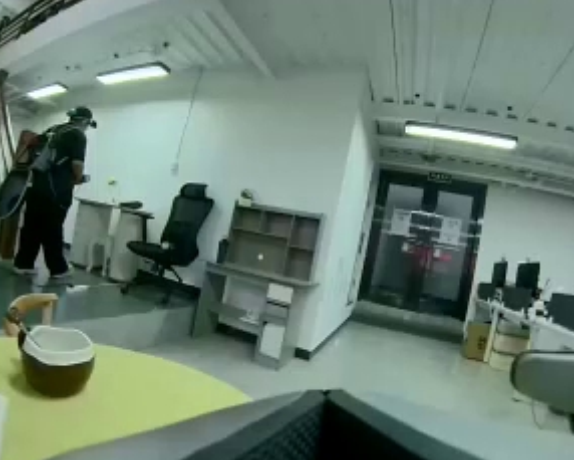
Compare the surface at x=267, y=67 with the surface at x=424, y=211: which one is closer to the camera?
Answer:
The surface at x=267, y=67
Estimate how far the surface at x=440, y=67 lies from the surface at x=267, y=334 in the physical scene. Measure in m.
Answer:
Approximately 2.73 metres
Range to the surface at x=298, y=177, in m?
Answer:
Approximately 2.72 metres
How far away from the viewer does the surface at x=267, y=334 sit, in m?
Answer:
Approximately 2.28 metres
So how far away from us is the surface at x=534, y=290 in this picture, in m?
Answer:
Approximately 2.21 metres
